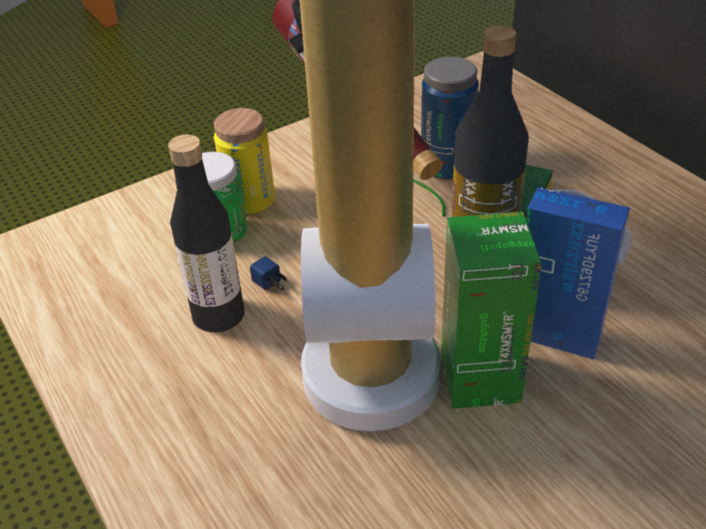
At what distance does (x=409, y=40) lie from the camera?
2.046ft

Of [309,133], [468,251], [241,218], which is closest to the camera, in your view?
[468,251]

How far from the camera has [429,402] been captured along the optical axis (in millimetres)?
858

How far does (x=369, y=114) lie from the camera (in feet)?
2.10

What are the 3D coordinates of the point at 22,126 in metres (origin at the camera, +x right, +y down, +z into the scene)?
(-1.030, -0.431, 2.676)

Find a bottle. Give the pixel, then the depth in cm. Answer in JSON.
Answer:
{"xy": [491, 137], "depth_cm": 86.1}

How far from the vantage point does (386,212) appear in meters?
0.70

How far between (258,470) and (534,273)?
1.047 ft

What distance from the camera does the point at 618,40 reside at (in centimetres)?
125.5

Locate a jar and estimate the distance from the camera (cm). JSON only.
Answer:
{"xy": [247, 155], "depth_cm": 104.6}

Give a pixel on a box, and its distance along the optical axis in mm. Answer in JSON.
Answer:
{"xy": [574, 267], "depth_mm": 837}

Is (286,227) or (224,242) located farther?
(286,227)

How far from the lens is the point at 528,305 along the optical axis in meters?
0.77

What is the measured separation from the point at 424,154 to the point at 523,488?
0.37 meters

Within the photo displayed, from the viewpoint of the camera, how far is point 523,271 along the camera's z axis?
743mm

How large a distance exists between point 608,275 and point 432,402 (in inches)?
8.43

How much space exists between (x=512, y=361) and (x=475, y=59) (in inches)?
28.17

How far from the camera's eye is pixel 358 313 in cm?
76.0

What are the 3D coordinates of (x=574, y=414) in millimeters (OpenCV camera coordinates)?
(220, 149, 851)

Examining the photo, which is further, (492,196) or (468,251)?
(492,196)
